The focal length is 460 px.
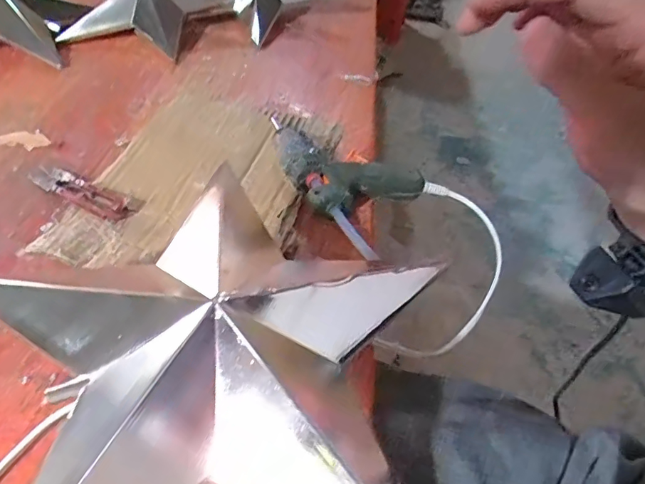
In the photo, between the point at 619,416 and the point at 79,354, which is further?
the point at 619,416

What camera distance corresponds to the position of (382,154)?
1608mm

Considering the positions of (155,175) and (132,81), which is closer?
(155,175)

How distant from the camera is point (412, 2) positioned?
1923 millimetres

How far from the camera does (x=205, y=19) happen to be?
642 millimetres

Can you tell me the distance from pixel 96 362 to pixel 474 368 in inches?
44.30

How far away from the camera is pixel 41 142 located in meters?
0.432

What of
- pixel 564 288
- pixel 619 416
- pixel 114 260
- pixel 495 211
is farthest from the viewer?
pixel 495 211

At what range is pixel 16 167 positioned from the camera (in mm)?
408

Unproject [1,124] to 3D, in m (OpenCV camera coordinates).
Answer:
(-0.317, -0.116, 0.453)

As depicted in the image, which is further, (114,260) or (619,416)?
(619,416)

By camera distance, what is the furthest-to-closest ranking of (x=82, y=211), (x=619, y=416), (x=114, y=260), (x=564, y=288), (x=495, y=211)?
(x=495, y=211), (x=564, y=288), (x=619, y=416), (x=82, y=211), (x=114, y=260)

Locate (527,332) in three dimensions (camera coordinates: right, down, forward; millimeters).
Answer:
(543, 239, 1214)

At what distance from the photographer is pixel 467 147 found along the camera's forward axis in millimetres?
1851

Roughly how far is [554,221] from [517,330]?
384mm

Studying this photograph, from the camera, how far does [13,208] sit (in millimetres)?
372

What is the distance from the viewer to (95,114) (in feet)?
1.563

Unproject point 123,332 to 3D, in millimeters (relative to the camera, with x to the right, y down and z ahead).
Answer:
(-87, 39, 201)

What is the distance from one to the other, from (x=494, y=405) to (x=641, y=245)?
192 millimetres

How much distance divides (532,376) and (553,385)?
0.164ft

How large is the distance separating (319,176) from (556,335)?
41.49 inches

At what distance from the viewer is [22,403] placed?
26.5 centimetres

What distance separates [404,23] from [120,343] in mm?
2152
